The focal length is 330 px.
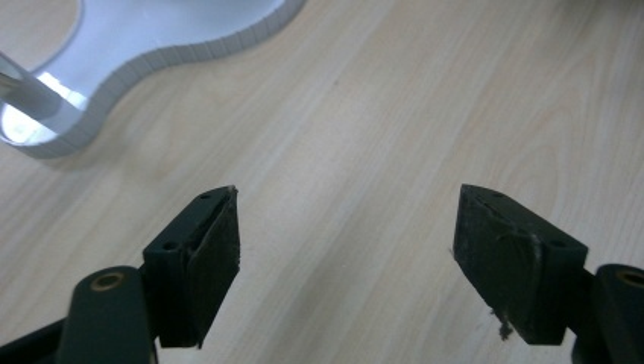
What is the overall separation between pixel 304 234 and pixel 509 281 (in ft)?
0.367

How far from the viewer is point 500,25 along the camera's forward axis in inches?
8.77

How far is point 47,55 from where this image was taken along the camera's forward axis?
0.742ft

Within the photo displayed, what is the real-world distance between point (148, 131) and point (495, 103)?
0.700 ft

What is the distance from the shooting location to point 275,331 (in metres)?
0.158

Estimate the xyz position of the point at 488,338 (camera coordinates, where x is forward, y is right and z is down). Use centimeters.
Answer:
(15.3, 7.8, 7.4)

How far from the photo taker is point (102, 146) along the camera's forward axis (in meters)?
0.199

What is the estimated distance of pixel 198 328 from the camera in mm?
71

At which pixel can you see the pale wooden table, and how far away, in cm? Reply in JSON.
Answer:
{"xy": [395, 114], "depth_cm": 19.9}

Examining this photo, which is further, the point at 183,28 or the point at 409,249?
the point at 183,28

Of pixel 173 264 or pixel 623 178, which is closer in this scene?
pixel 173 264

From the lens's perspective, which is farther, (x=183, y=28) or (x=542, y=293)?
(x=183, y=28)

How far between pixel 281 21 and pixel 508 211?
0.198 m

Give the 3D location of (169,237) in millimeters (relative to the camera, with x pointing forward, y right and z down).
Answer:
(72, -33, 12)

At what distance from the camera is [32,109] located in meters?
0.185

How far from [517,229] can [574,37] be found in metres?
0.217

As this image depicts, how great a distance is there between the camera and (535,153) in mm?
187

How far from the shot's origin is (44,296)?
0.551 feet
